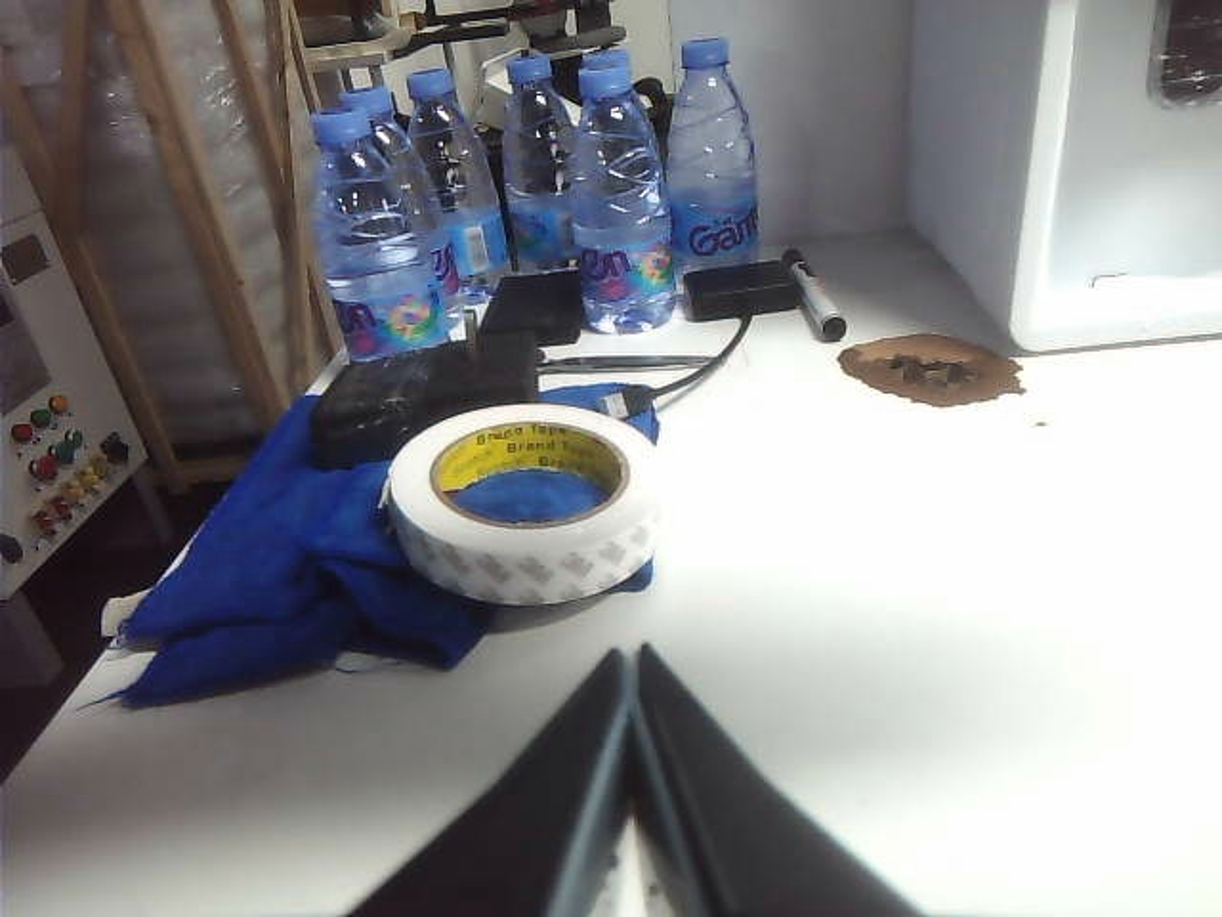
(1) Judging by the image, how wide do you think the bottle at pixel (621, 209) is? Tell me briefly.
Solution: The real-world width of the bottle at pixel (621, 209) is close to 58mm.
